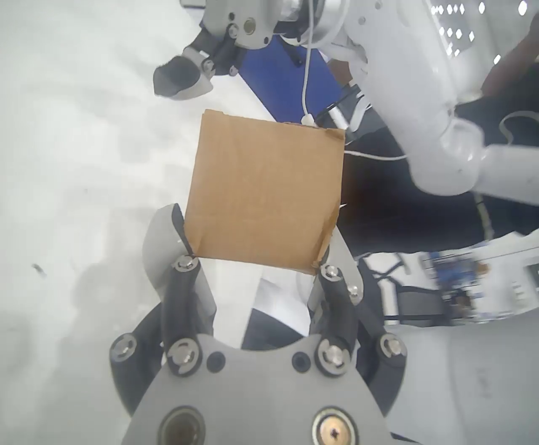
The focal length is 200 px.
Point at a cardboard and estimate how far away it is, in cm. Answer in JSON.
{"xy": [264, 195], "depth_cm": 9.8}
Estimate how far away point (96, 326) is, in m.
0.16
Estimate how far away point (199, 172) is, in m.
0.10
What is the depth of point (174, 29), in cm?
34.9
